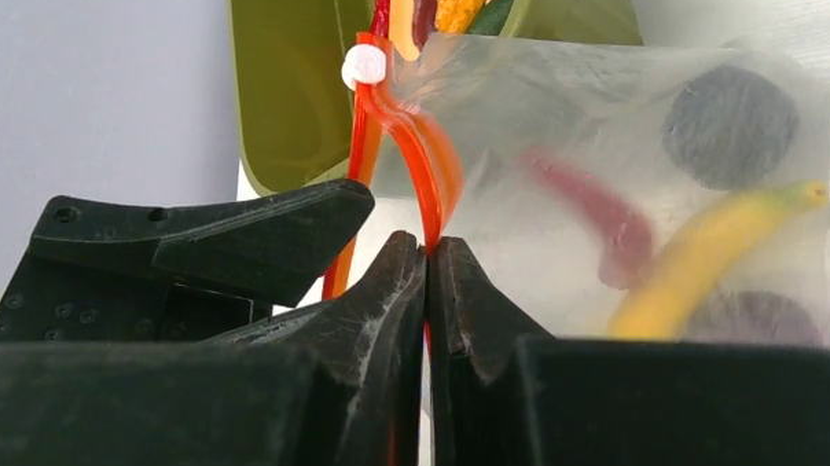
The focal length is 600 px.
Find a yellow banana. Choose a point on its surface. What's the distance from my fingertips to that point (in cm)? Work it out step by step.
Where the fingertips would meet: pixel (428, 249), depth ≈ 14.9 cm
Yellow banana: pixel (727, 230), depth ≈ 33.7 cm
Forward = object depth - fingertip depth = 33.7 - 14.9 = 18.8 cm
Right of the fingertips ≈ 16.8 cm
Down from the fingertips ≈ 1.3 cm
Total distance = sqrt(forward^2 + right^2 + down^2) = sqrt(18.8^2 + 16.8^2 + 1.3^2) = 25.2 cm
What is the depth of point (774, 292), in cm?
32.7
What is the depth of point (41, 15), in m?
0.664
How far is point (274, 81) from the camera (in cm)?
48.4
